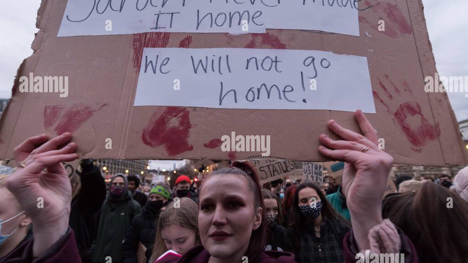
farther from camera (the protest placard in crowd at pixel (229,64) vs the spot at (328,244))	The spot at (328,244).
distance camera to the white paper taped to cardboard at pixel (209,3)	566 mm.
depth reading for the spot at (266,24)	555 mm.
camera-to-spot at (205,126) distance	507 mm.
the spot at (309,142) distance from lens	497 mm.
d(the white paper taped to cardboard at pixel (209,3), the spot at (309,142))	288 mm.
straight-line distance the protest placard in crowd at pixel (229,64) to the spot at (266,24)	96 mm.
